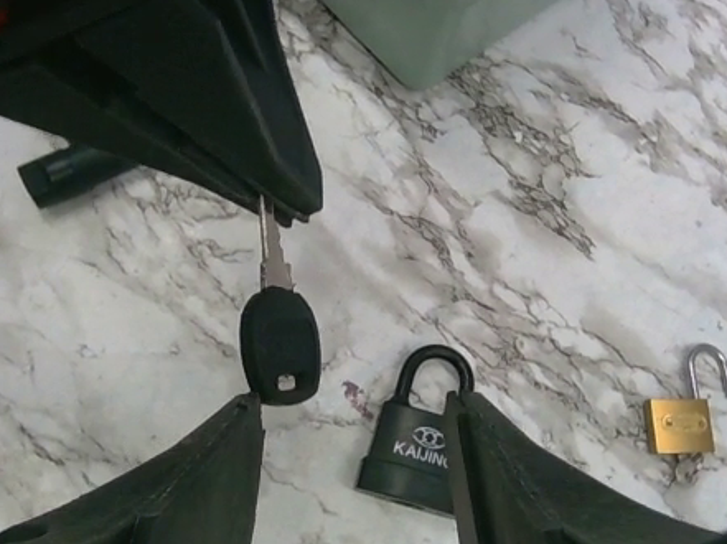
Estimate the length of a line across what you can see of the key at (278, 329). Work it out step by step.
Physical size ~ 5.0 cm
Edges: (269, 204), (284, 405)
Size in the image = sqrt((284 - 269)**2 + (405 - 204)**2) = 202 px
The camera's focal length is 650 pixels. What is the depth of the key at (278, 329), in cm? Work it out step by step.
Depth = focal length * physical size / size in the image = 650 * 5.0 / 202 = 16.1 cm
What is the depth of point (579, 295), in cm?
39.3
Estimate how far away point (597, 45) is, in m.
0.445
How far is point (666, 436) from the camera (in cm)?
36.5
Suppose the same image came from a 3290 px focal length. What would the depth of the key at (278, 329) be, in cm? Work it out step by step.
Depth = focal length * physical size / size in the image = 3290 * 5.0 / 202 = 81.4 cm
